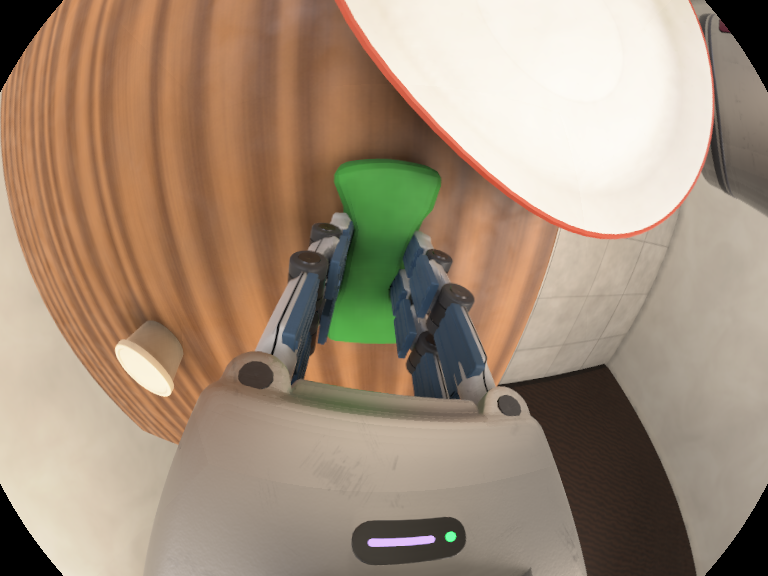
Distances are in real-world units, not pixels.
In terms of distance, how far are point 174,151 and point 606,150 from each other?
0.315m

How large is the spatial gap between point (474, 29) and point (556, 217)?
0.396 ft

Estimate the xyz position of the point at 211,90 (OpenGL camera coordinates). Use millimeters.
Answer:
(-115, 131, -110)

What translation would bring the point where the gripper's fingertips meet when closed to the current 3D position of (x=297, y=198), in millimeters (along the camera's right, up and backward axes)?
(-51, 50, -10)

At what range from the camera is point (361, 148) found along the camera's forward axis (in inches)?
5.62

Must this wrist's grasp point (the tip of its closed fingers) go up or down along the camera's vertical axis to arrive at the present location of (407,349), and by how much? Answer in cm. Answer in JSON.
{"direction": "down", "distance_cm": 4.0}

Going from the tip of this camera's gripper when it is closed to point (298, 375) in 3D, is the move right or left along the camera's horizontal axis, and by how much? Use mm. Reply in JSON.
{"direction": "left", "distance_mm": 24}

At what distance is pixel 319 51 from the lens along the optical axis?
0.106 m

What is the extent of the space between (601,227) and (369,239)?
0.141 metres

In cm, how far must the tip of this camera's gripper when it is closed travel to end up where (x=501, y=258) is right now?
10.6

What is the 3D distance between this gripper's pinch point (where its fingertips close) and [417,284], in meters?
0.036

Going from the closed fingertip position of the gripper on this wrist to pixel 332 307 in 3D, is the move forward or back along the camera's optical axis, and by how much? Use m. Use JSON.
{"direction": "back", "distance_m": 0.026}

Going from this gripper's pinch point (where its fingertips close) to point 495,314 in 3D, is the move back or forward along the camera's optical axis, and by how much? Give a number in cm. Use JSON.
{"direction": "forward", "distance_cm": 6.9}

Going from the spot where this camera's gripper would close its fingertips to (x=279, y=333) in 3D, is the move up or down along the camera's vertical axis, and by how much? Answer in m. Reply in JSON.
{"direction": "down", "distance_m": 0.021}

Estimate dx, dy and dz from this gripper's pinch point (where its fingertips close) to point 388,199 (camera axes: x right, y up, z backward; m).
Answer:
(0.008, 0.038, 0.016)

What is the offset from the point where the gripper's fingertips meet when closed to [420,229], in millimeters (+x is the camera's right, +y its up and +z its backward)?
(31, 31, -25)

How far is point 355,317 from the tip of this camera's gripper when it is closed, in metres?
0.042

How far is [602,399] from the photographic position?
1360 millimetres

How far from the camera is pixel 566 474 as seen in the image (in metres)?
0.976

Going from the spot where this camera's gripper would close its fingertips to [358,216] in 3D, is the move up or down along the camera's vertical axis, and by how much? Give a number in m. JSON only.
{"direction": "up", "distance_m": 0.029}
